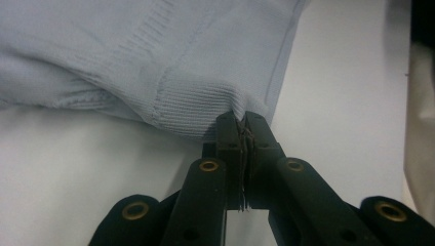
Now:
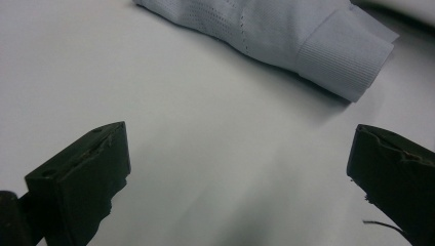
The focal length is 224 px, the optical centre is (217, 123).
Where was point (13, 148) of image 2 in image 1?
out of view
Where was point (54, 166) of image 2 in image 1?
on the gripper
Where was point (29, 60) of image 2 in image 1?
out of view
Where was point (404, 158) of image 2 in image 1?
on the gripper
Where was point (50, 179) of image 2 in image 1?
on the gripper
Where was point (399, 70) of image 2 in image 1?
out of view
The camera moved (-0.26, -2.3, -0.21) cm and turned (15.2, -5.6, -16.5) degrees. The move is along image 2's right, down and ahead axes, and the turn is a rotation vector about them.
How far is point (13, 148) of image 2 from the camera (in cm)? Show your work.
Match in image 1: out of view, so can't triangulate
Depth ≈ 14.8 cm
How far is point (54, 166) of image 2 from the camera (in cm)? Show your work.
Match in image 1: it moves with the camera, so can't triangulate
Depth ≈ 5.9 cm
